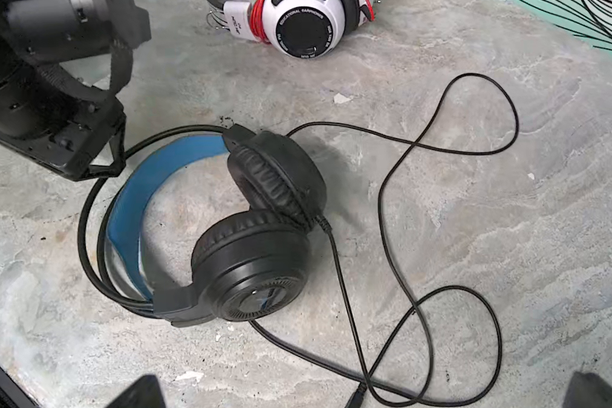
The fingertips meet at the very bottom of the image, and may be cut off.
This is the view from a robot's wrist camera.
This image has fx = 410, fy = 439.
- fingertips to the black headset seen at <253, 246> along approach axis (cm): 18.6
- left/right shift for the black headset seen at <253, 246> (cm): left 8.1
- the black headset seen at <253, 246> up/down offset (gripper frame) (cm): down 10.3
